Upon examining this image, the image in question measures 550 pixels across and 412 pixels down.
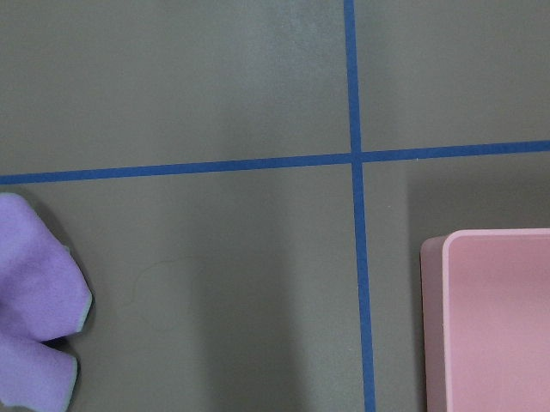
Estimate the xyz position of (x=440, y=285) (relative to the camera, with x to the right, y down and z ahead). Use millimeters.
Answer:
(118, 58, 286)

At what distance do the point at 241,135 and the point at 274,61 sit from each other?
0.082 m

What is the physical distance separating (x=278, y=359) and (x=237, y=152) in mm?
208

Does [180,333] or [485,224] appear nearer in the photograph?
[485,224]

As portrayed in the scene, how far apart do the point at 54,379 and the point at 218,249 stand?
20.2 centimetres

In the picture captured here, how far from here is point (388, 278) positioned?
379 mm

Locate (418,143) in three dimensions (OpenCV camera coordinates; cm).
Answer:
(13.7, -5.9, 38.2)

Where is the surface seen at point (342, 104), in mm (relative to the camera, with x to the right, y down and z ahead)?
(65, -99, 391)

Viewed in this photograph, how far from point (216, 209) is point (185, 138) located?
0.262 ft

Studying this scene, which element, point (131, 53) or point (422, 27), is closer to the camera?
point (422, 27)

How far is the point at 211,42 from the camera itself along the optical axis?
1.341 ft

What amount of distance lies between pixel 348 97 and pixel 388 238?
0.468 feet

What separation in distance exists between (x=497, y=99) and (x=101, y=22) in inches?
16.11

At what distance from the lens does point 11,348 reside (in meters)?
0.365

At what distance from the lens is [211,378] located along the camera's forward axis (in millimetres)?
393

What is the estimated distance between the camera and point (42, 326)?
389 mm

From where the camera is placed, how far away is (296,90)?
397 millimetres

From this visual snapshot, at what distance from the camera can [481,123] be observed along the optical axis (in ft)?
1.234

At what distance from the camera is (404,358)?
374mm

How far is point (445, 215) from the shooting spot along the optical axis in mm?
376
